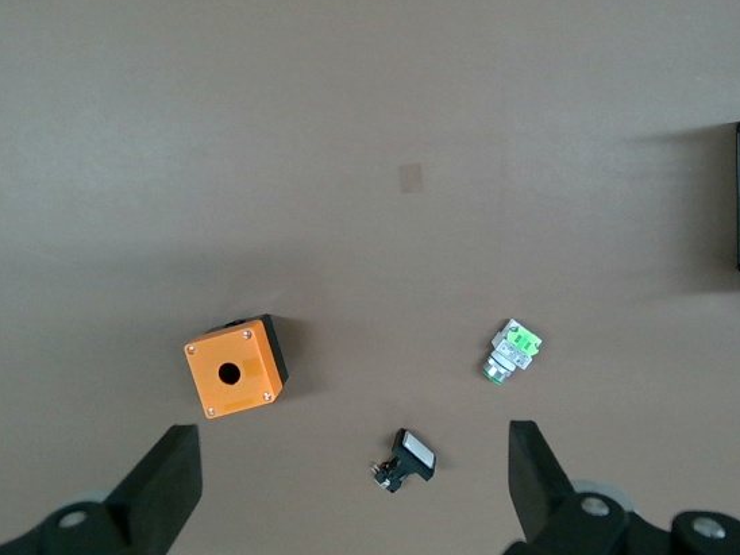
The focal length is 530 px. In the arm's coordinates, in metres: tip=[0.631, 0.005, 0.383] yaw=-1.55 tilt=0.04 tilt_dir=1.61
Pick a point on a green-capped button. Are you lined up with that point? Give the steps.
Green-capped button: at (512, 349)
Spot straight below the gripper: (394, 262)
Offset right in the picture ≈ 0.119 m
Offset up in the picture ≈ -0.085 m
Picture right, in the arm's axes = (cos(yaw), sin(yaw)) = (cos(-1.55), sin(-1.55)) = (0.021, -1.000)
Picture up, in the arm's axes = (-sin(yaw), cos(yaw)) = (1.000, 0.021)
Move = offset right × picture right + offset up × picture up = 0.119 × (0.021, -1.000) + (-0.085) × (1.000, 0.021) = (-0.083, -0.121) m
Goal = tip + move = (0.631, 0.005) + (-0.083, -0.121) = (0.548, -0.116) m
Length of the move = √((-0.083)² + (-0.121)²) = 0.147 m
Lined up (within 0.02 m)? 0.147 ≥ 0.02, so no
